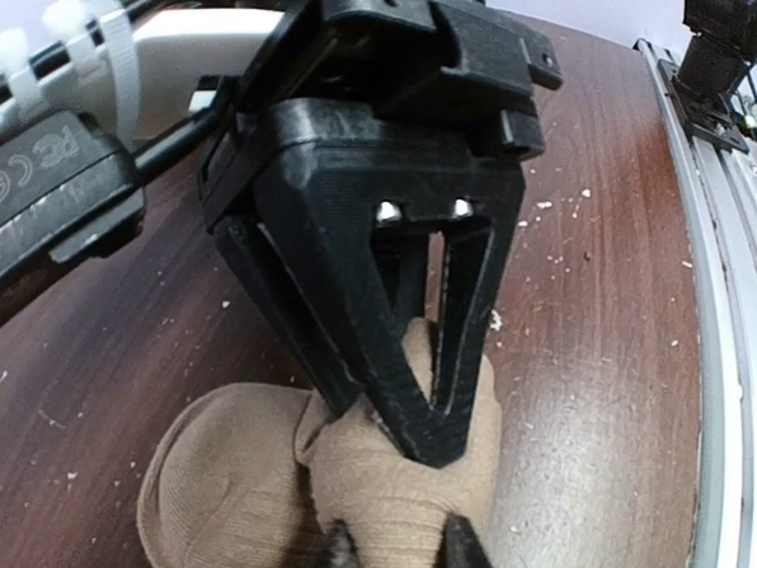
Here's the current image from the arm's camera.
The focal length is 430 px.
Calculate the end-effector-frame translation, excluding approach, that aligns the gripper with the tan-brown sock at (394, 502). Answer in millimeters. Return JSON. Positive means left and up.
=> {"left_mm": 1, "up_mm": 15}
Depth estimate for the tan-brown sock at (394, 502), please. Answer in millimeters. Return JSON.
=> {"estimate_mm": 86}
